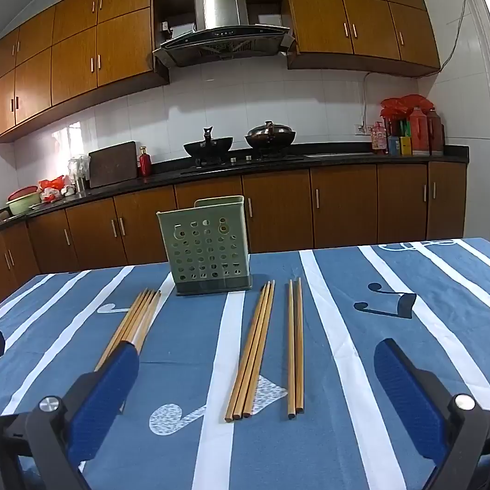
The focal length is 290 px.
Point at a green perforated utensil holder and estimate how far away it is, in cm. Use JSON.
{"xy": [205, 241], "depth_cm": 42.9}
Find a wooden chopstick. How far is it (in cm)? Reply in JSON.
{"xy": [252, 331], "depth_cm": 34.5}
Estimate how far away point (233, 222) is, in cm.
41.7
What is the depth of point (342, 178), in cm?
152.7
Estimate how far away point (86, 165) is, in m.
1.838
